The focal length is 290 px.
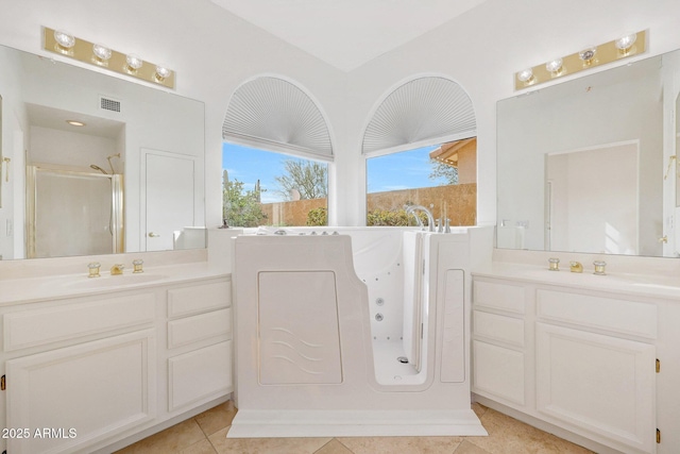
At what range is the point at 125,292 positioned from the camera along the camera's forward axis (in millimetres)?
1360

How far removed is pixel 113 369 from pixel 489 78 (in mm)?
2942

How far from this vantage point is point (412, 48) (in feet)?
8.82

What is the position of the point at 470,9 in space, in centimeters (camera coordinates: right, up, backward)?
(103, 172, -231)

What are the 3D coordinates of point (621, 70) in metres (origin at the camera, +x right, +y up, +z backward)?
(1.63, 0.91, -1.70)

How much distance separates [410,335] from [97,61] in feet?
8.50

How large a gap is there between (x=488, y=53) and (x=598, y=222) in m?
1.44

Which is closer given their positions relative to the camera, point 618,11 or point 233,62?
point 618,11

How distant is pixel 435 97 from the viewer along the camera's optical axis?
262cm

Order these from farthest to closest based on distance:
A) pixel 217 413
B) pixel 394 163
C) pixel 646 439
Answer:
pixel 394 163 → pixel 217 413 → pixel 646 439

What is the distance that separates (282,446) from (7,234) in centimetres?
170

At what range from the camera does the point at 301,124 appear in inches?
118

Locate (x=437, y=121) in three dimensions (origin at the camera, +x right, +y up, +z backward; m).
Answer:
(0.87, 0.94, -2.62)

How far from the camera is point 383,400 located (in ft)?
5.08

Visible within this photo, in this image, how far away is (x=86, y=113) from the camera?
168 cm

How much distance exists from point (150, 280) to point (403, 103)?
8.42ft

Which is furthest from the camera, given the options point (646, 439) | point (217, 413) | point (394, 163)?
point (394, 163)

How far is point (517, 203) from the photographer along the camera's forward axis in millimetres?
2074

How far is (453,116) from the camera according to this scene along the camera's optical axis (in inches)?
98.1

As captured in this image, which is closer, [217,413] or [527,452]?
[527,452]

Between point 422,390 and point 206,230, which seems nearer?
point 422,390

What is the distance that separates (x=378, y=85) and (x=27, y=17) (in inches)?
99.6

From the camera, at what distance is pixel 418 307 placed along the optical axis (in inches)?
73.2
